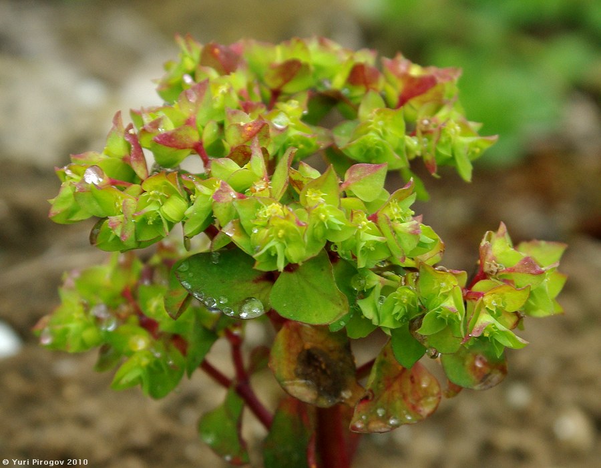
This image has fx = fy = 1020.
the red-tinged leaf at column 395, row 395 span across = 0.011 m
farther item, the green leaf at column 226, row 282 vs the plant stem at column 241, row 392 = the plant stem
